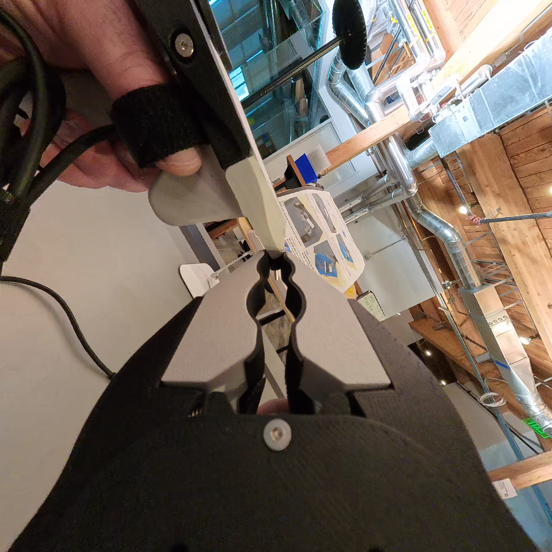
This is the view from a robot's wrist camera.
Depth to the point at (381,150), please. Measure in meters. Tell me briefly. Depth: 2.98 m.
Relative to the camera, is the point at (463,186) farther off than the point at (81,101)? yes
Give the depth of the point at (251,337) relative to the camera. Measure in meters. Tell me briefly. The camera is 0.08 m from the point at (251,337).
